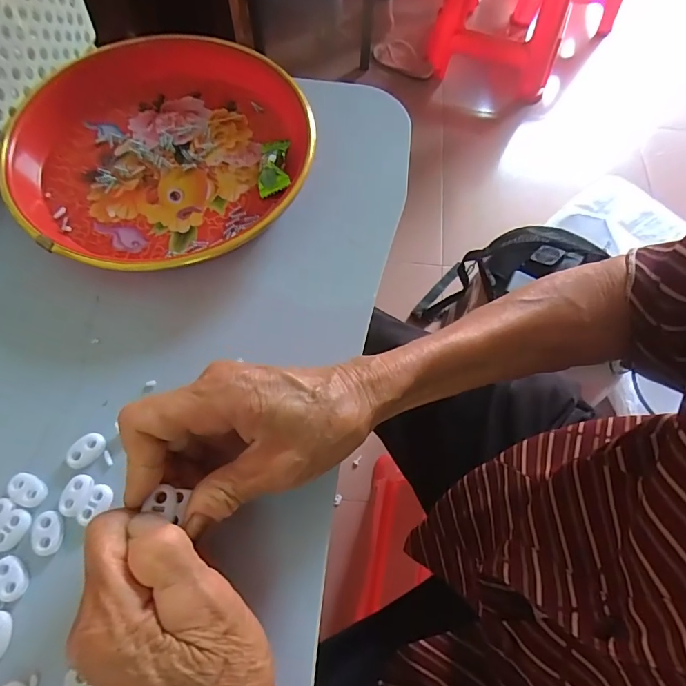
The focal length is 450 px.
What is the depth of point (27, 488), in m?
0.246
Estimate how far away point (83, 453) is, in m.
0.257
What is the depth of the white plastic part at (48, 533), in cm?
24.1
